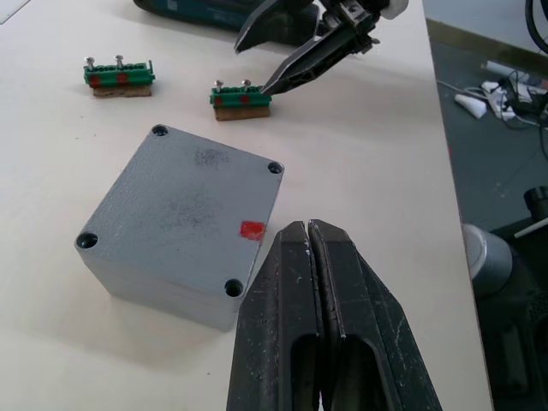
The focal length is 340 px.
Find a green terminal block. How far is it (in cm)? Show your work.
Location: (235, 103)
Opposite edges: (210, 100), (271, 100)
Span in pixels = 271 - 210 = 61 px
True span ≈ 4.6 cm
Distance from the camera = focal length * true span / span in pixels = 340 * 4.6 / 61 = 25.6 cm
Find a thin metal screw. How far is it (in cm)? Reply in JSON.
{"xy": [118, 57], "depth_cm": 23.6}
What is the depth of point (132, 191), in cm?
14.7
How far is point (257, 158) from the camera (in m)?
0.171
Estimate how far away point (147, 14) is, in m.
0.307
